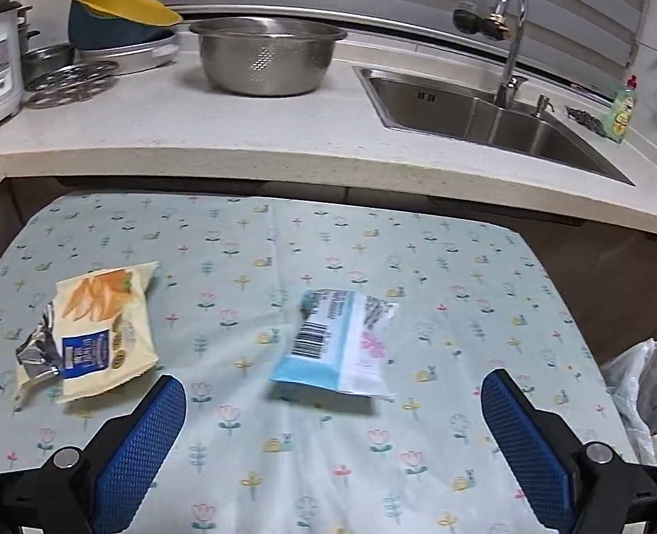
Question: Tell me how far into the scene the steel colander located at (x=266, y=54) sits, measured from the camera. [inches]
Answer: Roughly 20.6in.

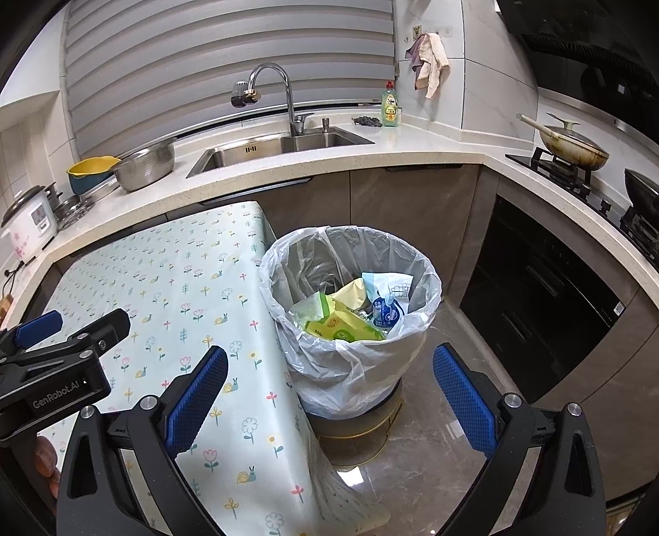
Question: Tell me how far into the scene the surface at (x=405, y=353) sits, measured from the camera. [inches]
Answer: Roughly 12.1in.

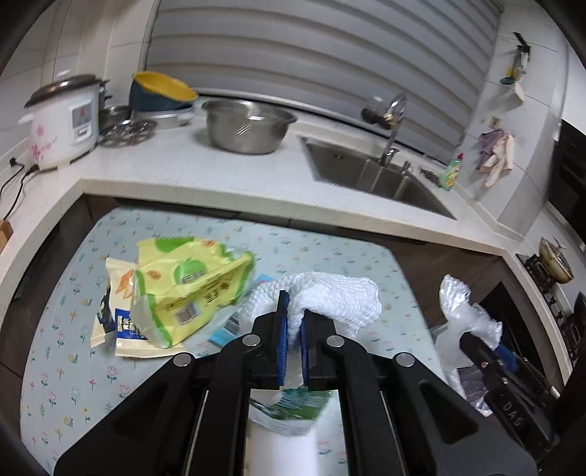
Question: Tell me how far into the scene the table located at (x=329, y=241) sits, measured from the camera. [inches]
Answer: Roughly 19.1in.

